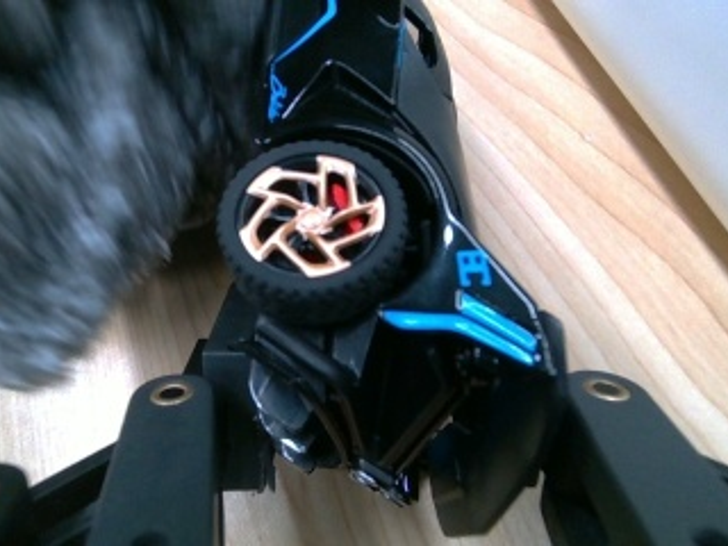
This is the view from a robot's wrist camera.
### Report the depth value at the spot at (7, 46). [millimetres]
69 mm.

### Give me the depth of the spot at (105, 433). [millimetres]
105 mm.

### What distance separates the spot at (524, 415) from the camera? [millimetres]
66 mm.

